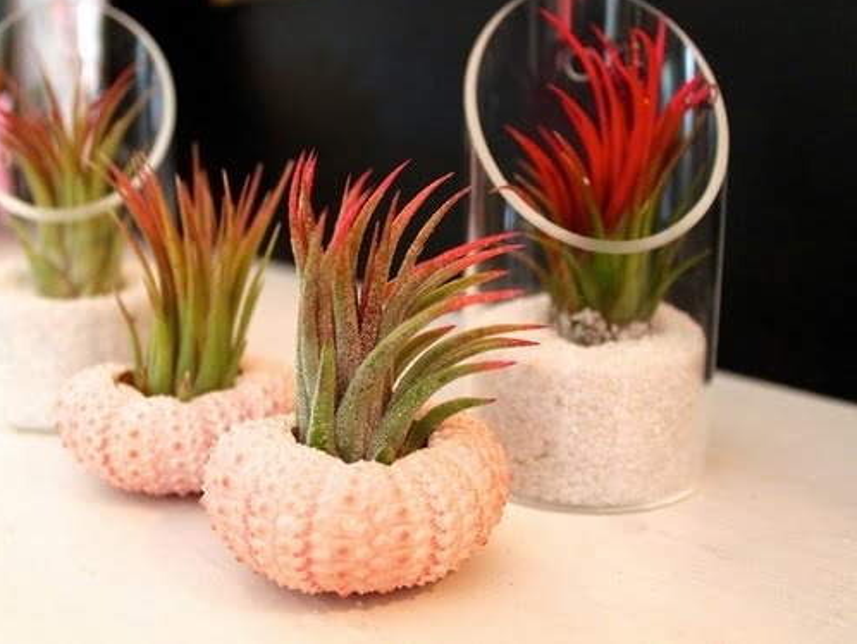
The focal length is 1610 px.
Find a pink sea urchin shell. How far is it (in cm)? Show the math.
Location: (353, 508)
Edges: (205, 508), (505, 501)
Apparent size = sqrt((505 - 205)^2 + (508 - 501)^2) = 300 px
True size ≈ 5.5 cm
Distance = focal length * true size / apparent size = 1610 * 5.5 / 300 = 29.5 cm
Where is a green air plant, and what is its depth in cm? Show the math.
Location: (611, 183)
Edges: (594, 341), (635, 28)
Apparent size = sqrt((635 - 594)^2 + (341 - 28)^2) = 316 px
True size ≈ 6.9 cm
Distance = focal length * true size / apparent size = 1610 * 6.9 / 316 = 35.2 cm
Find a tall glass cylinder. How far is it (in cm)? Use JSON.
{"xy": [599, 241], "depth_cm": 33.6}
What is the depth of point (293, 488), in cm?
29.1
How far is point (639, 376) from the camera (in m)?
0.334
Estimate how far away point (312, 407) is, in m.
0.305
